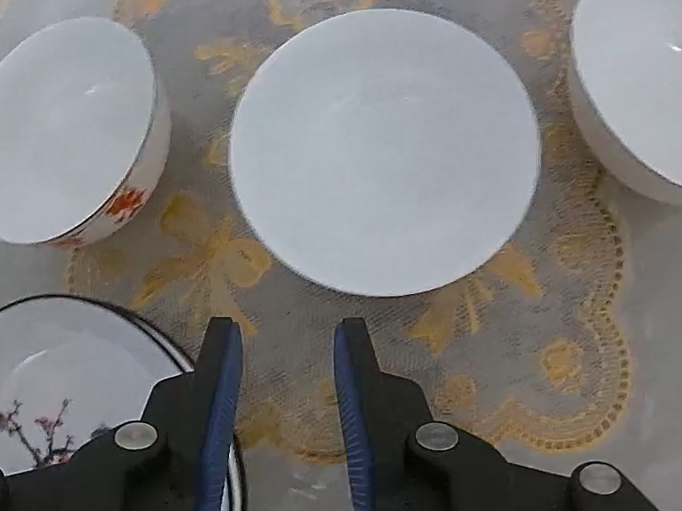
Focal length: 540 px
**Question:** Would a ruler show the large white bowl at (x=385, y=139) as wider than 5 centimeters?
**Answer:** yep

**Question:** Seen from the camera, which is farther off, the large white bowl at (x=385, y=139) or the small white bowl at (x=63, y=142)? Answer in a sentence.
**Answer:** Of the two, the large white bowl at (x=385, y=139) and the small white bowl at (x=63, y=142), the farther is the small white bowl.

